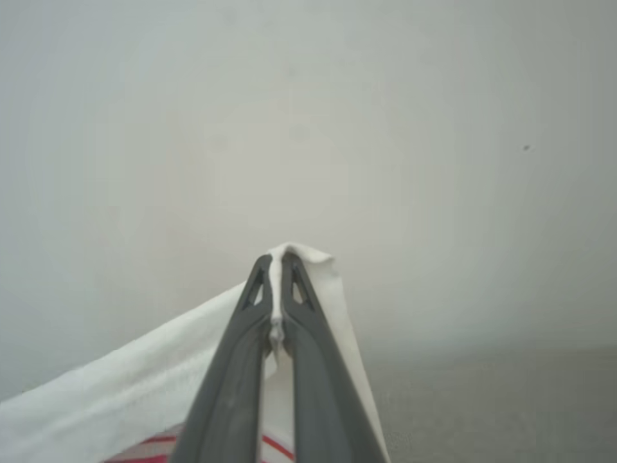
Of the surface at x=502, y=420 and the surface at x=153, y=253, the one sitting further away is the surface at x=153, y=253.
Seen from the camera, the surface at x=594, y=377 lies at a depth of 29.2cm.
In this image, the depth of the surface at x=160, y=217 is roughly 48.1cm.
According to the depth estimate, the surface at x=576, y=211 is 41.8cm from the camera.
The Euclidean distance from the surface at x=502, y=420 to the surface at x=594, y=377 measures 10.8cm.
